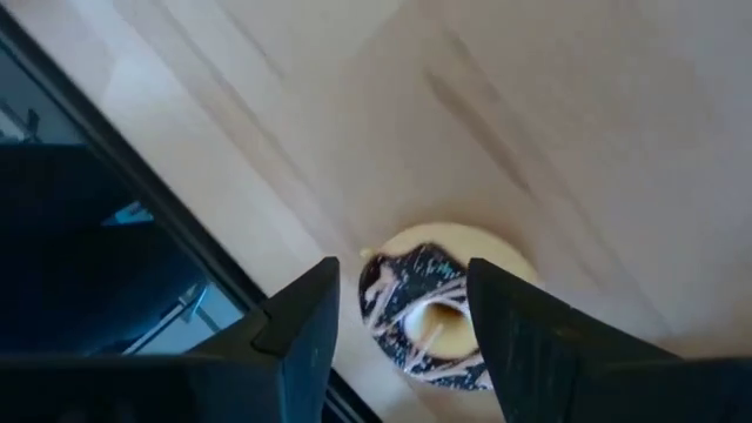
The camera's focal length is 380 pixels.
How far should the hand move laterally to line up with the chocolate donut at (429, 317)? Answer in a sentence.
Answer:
I need to move sideways to line up with the chocolate donut at (429, 317), and the move is 14 millimeters to the right.
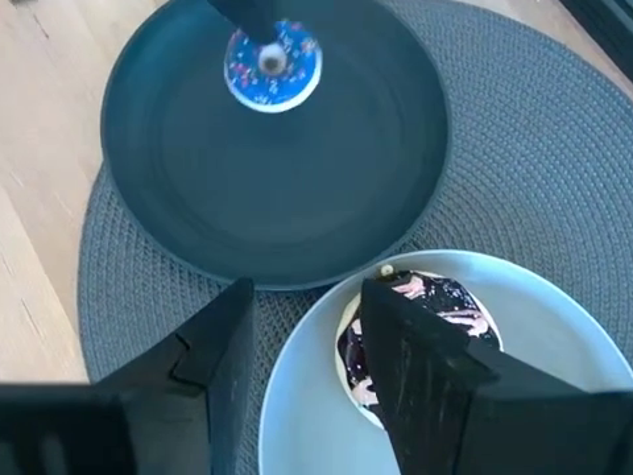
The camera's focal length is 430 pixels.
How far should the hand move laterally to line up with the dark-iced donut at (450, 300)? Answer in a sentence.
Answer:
I need to move sideways to line up with the dark-iced donut at (450, 300), and the move is 80 millimeters to the right.
